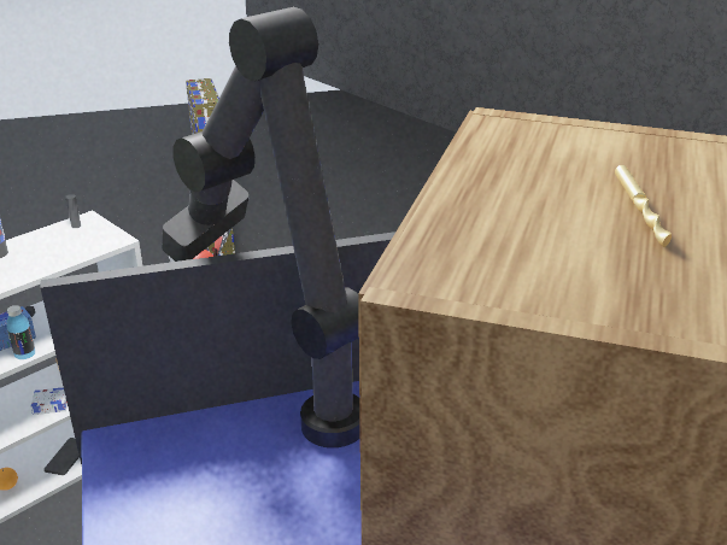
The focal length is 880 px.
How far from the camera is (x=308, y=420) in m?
1.23

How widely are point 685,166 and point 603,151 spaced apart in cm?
5.8

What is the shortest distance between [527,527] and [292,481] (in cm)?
71.7

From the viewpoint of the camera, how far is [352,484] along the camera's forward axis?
117.3 cm

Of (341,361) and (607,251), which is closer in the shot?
(607,251)

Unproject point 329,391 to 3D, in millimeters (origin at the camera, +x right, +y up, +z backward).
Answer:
(-46, -162, -1201)

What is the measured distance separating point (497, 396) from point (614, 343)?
2.77 inches

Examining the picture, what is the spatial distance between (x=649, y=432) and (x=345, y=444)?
822 millimetres

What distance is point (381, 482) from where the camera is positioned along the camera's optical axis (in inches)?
20.34

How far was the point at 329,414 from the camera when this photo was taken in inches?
48.10

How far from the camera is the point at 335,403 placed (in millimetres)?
1213

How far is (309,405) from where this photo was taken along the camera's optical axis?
1.26m

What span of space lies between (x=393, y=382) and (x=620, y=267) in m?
0.14

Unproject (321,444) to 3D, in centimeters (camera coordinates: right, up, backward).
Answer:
(-5.9, -23.9, -122.8)

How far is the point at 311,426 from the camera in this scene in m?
1.22

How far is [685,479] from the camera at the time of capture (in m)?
0.45

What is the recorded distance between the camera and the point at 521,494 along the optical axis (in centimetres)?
48.8

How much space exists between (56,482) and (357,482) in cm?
158.9

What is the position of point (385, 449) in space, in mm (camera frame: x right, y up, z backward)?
(12, -101, -502)
